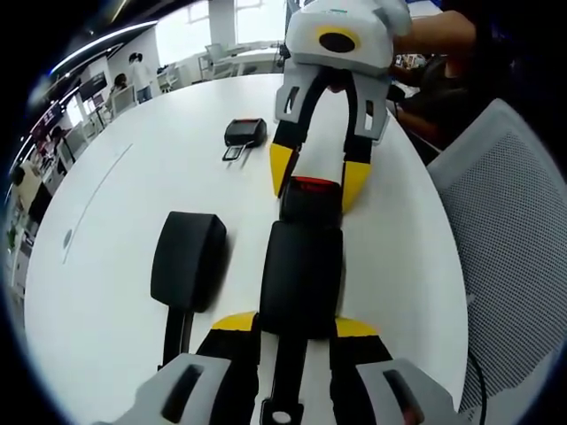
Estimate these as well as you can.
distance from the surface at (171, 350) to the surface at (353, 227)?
Around 18.5 centimeters
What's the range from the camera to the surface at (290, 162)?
Around 16.5 centimeters
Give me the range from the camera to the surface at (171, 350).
Around 9.6 centimeters
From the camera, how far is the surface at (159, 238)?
Around 12.0 centimeters
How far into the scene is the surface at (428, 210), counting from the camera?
Around 17.6 centimeters
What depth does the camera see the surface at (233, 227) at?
Around 16.2 centimeters
